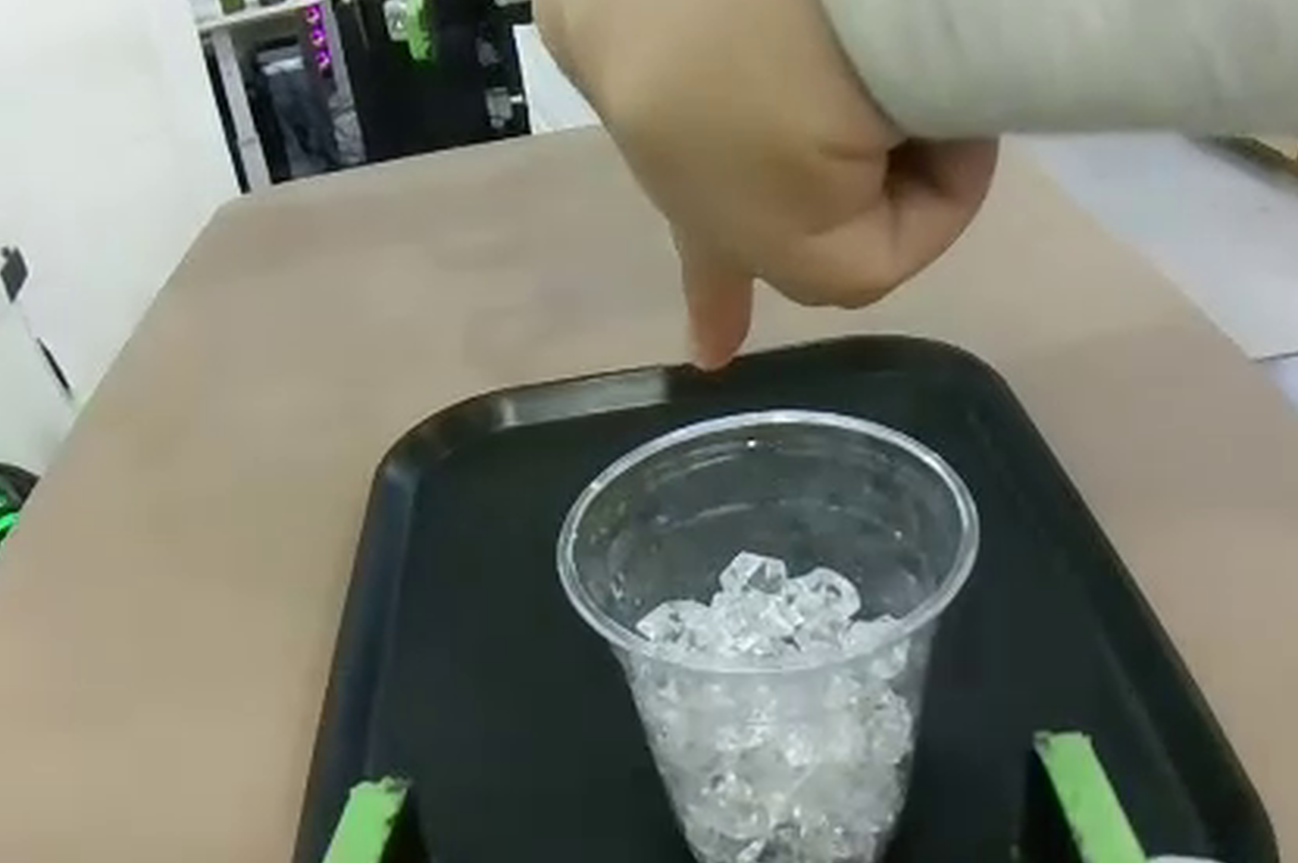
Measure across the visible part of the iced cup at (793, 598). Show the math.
Actual size ≈ 11.0 cm
Endpoints: (710, 424), (897, 813)
Size in the image = √((897 - 710)² + (813 - 424)²) = 432 px
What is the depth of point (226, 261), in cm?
72.8
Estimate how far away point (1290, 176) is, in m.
2.776
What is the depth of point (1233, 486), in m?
0.393
